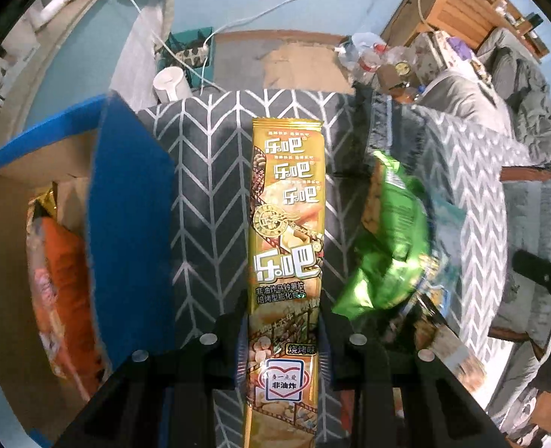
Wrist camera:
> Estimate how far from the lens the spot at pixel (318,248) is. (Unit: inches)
around 4.1 in
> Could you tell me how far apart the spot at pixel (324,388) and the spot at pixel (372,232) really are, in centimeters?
around 16.1 cm
